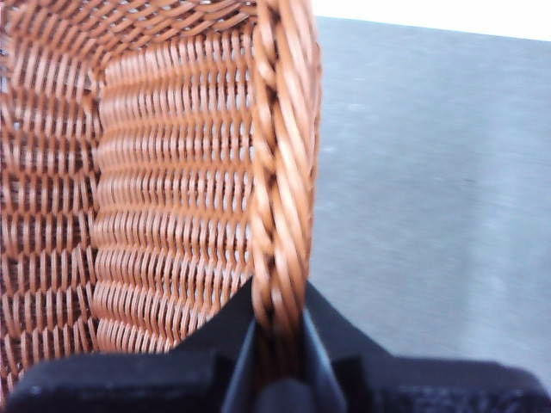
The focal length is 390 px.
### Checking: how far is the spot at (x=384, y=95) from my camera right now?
Around 57.9 cm.

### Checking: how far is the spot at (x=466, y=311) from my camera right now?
Around 42.3 cm.

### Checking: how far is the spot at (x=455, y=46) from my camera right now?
Around 61.2 cm.

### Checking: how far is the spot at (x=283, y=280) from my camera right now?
Around 9.3 cm.

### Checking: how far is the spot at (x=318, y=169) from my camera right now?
Around 52.7 cm.

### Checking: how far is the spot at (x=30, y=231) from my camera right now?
Around 21.7 cm.

